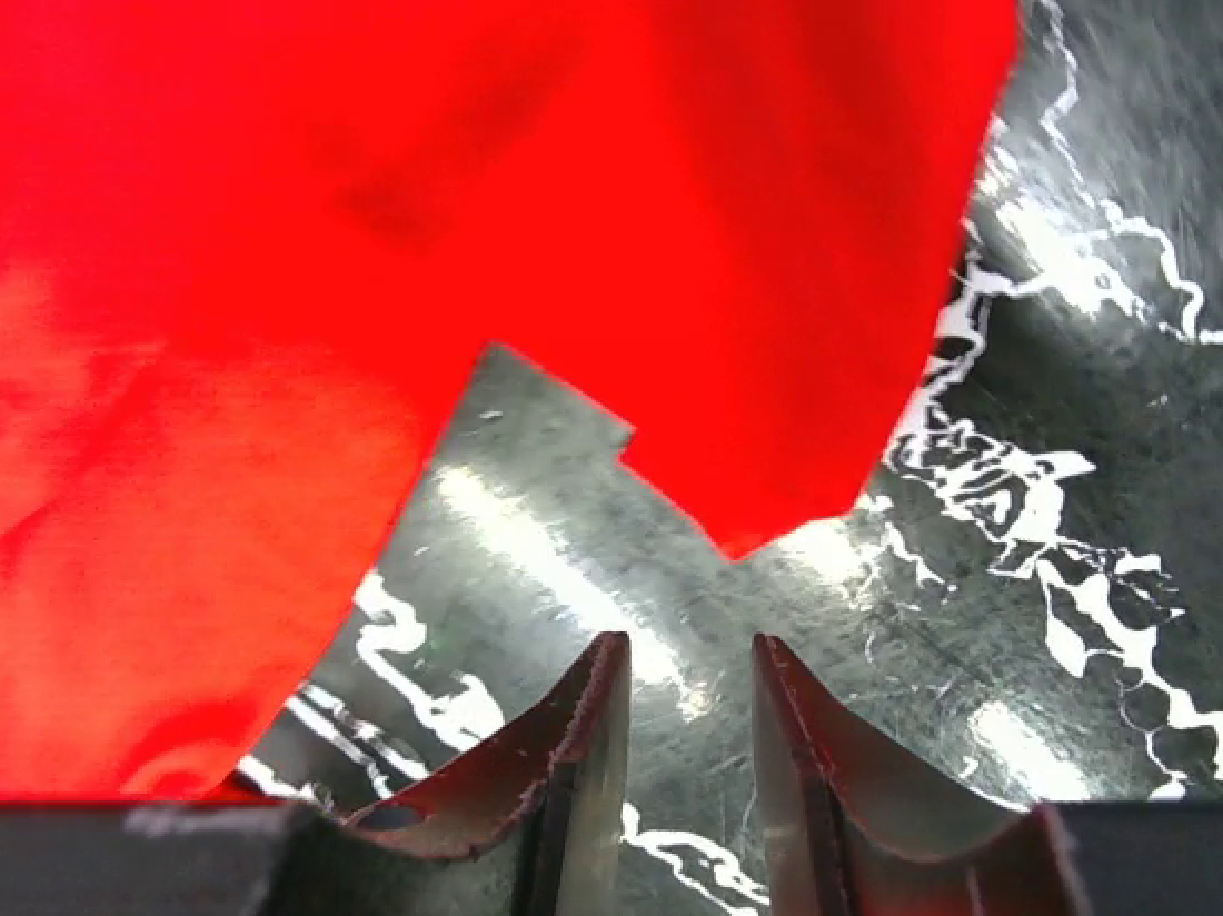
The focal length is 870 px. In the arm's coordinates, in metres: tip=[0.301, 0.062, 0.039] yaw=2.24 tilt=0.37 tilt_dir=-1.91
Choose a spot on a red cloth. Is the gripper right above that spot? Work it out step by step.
Red cloth: at (267, 216)
Where the gripper would land: (721, 555)
Offset right in the image ≈ -0.078 m
Offset up in the image ≈ 0.066 m
Image right, in the arm's axes = (cos(yaw), sin(yaw)) = (cos(2.24), sin(2.24)) = (-0.620, 0.784)
Image up, in the arm's axes = (-sin(yaw), cos(yaw)) = (-0.784, -0.620)
Move = offset right * image right + offset up * image up = -0.078 * (-0.620, 0.784) + 0.066 * (-0.784, -0.620) = (-0.003, -0.102) m
New position = tip + move = (0.301, 0.062) + (-0.003, -0.102) = (0.298, -0.040) m
Length of the move = sqrt((-0.003)^2 + (-0.102)^2) = 0.102 m
Lined up (within 0.02 m)? 0.102 >= 0.02, so no
